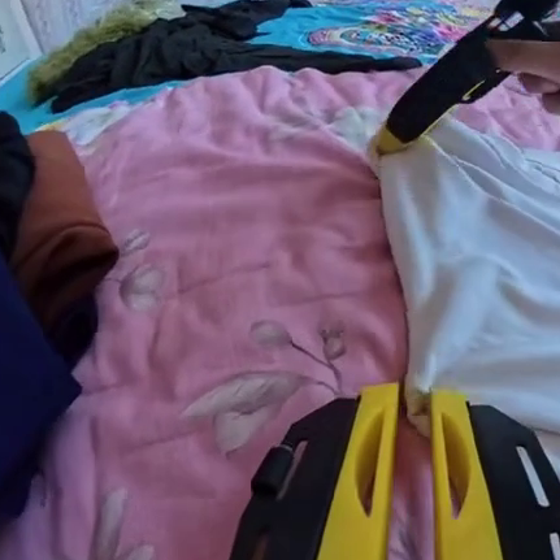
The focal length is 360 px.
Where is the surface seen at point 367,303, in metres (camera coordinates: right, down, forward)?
(0.054, 0.014, 0.228)

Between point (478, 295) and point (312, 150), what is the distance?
0.22m

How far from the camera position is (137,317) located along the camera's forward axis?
9.82 inches

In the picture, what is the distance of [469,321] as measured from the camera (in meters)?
0.20

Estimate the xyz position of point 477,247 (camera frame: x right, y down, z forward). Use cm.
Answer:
(14.3, -3.1, 24.8)

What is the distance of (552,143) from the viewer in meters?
0.38

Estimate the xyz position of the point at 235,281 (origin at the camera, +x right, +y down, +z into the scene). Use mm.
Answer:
(-29, 0, 252)

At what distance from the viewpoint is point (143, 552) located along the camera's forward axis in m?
0.15

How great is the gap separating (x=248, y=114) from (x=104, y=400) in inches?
13.48

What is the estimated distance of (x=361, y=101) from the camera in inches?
17.51

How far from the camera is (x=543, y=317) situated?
7.96 inches

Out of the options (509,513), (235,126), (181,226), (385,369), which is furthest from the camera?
(235,126)

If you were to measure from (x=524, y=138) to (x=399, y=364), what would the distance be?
0.37 meters

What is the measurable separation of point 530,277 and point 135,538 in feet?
1.00

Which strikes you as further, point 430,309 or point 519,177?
point 519,177

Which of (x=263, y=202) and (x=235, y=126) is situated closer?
(x=263, y=202)

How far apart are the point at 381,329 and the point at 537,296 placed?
12.0cm

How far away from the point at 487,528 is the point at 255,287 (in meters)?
0.21

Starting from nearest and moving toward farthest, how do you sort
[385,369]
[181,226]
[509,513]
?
[509,513] → [385,369] → [181,226]

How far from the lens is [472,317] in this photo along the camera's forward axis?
205 mm

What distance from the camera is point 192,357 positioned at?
0.716 feet

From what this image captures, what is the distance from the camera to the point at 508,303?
21.3 centimetres

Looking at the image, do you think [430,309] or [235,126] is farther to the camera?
[235,126]
